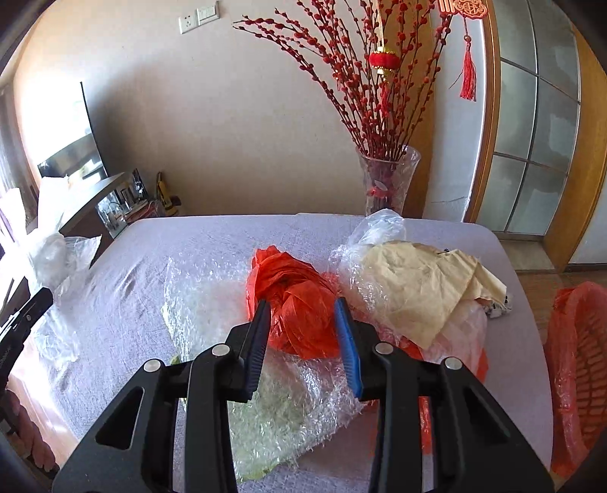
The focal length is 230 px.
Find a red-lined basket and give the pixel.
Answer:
[576,364]

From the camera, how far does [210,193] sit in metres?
0.976

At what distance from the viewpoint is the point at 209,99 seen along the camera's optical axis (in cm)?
68.6

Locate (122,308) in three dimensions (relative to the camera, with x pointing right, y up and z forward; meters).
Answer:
(-0.243, -0.083, 0.238)

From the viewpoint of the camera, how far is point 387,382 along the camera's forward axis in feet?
0.201

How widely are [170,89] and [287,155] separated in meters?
0.570

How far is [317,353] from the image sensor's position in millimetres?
115

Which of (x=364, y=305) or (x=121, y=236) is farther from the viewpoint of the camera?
(x=121, y=236)

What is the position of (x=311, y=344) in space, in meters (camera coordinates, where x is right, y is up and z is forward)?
(0.005, -0.052, 0.115)

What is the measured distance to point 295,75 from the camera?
1.971 ft

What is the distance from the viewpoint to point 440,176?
71.8cm

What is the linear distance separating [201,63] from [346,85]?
65.5 centimetres

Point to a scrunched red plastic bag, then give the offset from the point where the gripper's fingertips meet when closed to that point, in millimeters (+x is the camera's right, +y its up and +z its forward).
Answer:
(292, 288), offset (-7, 12, 6)

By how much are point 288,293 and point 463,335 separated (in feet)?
0.331

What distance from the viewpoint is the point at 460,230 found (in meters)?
0.275

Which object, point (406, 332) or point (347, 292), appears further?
point (347, 292)

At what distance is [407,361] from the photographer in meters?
0.069

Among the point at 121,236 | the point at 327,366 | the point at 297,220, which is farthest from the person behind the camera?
the point at 121,236

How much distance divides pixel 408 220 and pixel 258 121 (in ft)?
2.161
